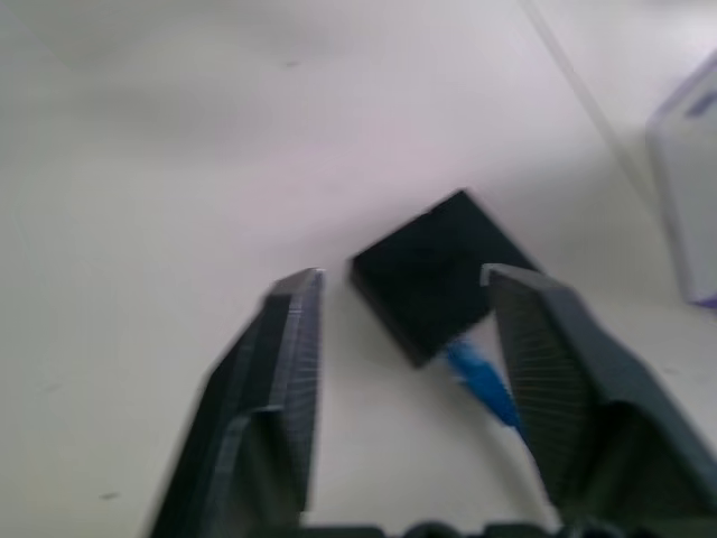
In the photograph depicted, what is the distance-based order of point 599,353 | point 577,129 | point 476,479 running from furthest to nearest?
point 577,129 → point 476,479 → point 599,353

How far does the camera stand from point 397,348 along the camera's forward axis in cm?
14.8

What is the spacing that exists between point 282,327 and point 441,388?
0.284 ft

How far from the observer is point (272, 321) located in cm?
7.4

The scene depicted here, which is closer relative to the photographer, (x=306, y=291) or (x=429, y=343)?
(x=306, y=291)

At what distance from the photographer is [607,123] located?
0.205 metres

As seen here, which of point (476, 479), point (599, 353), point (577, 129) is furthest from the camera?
point (577, 129)

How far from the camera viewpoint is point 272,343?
0.070 metres

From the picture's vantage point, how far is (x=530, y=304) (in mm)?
79

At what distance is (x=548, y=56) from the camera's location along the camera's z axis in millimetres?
221

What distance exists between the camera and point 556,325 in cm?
7.0

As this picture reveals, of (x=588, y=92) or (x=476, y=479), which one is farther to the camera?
(x=588, y=92)

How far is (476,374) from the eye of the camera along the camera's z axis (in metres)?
0.145

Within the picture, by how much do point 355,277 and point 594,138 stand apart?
0.444 feet

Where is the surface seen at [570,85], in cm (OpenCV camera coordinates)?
(10.6, -8.9, 21.4)

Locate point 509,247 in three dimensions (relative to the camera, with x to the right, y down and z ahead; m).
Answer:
(0.057, -0.008, 0.160)

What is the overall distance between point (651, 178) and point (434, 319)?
0.130 metres

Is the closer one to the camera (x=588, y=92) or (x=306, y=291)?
(x=306, y=291)

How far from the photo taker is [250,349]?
0.069 meters

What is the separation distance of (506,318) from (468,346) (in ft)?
0.199

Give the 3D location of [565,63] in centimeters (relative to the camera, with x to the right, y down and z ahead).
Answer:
(10.7, -10.3, 22.0)

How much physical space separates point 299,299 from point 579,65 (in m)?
0.216

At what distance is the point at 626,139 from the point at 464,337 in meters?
0.132
